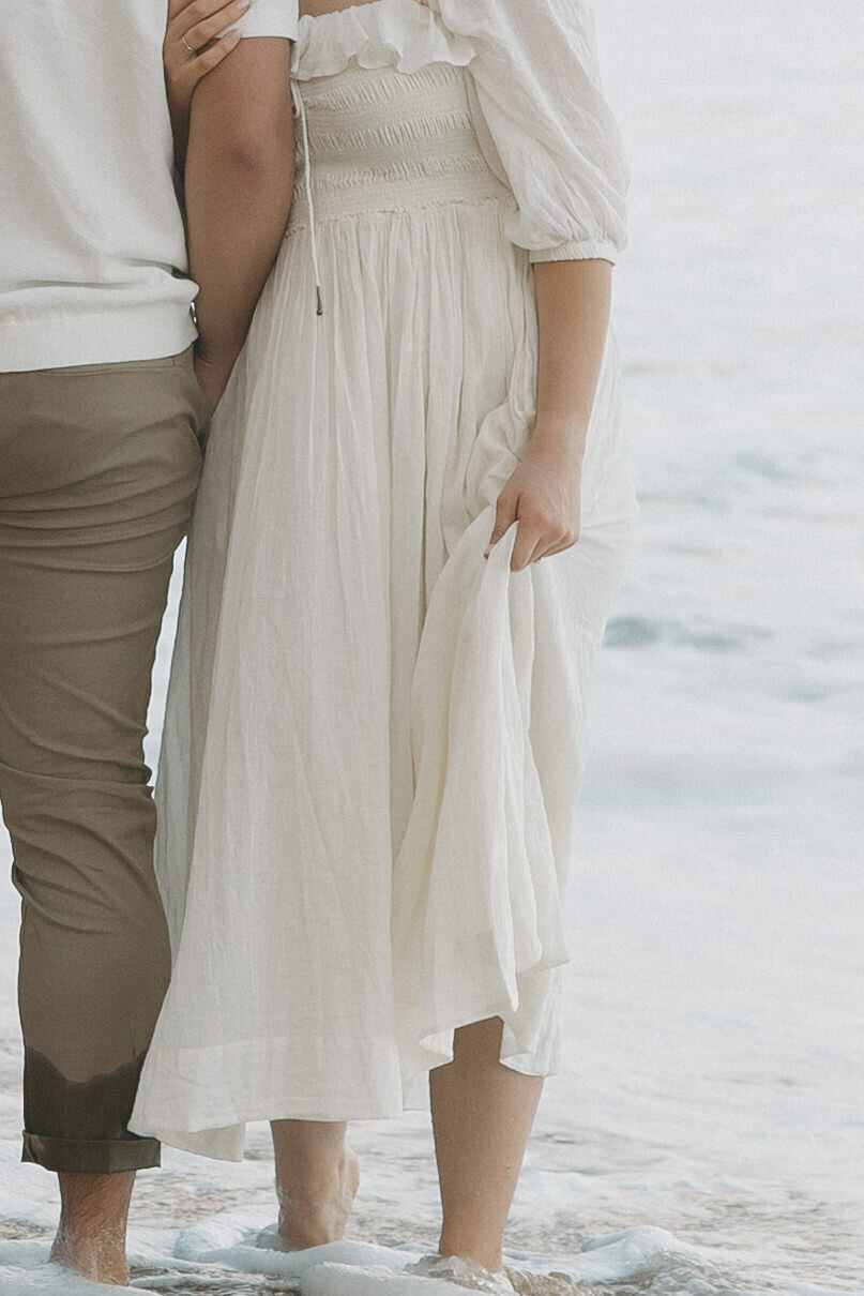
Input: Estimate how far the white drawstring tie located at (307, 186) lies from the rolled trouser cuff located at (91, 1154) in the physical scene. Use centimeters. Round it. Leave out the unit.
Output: 102
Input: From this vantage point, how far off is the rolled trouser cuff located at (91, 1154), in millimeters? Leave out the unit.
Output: 2583
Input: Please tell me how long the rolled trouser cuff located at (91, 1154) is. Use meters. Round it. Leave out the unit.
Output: 0.14
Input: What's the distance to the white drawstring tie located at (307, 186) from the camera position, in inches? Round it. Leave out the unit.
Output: 102
